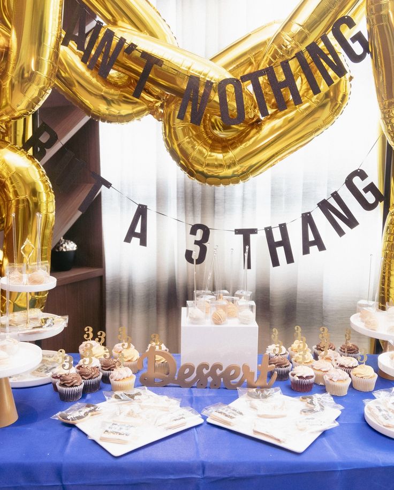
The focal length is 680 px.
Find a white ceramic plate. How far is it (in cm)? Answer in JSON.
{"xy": [30, 377], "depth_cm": 185.8}
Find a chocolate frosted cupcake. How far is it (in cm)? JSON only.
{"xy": [90, 378], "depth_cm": 179.8}
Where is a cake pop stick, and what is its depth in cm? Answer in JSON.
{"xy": [14, 237], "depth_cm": 194.8}
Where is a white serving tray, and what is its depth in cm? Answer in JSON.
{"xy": [293, 414], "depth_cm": 167.5}
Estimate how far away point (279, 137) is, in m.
1.92
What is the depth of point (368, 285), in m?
2.52
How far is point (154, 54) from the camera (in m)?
1.83
